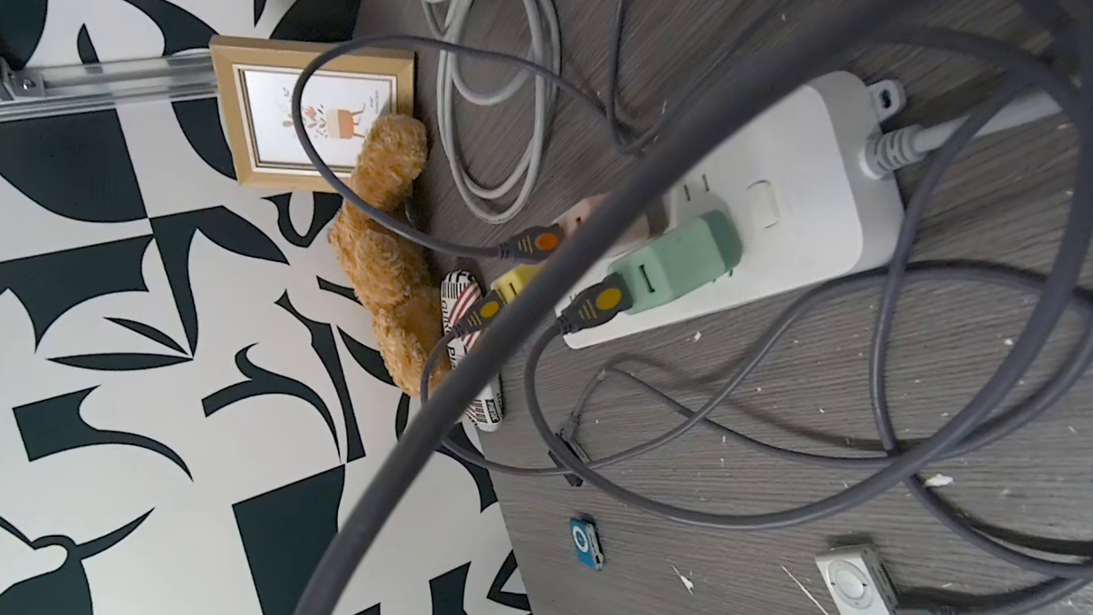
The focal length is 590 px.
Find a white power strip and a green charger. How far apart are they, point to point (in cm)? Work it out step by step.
White power strip: at (818, 217), depth ≈ 23.8 cm
Green charger: at (694, 254), depth ≈ 26.1 cm
Difference across the image ≈ 4.3 cm
Depth difference = 26.1 - 23.8 = 2.3 cm
Total distance = √(difference across the image² + depth difference²) = √(4.3² + 2.3²) = 4.9 cm
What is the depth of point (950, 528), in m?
0.248
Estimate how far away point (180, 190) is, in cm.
70.6
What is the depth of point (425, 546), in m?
0.751
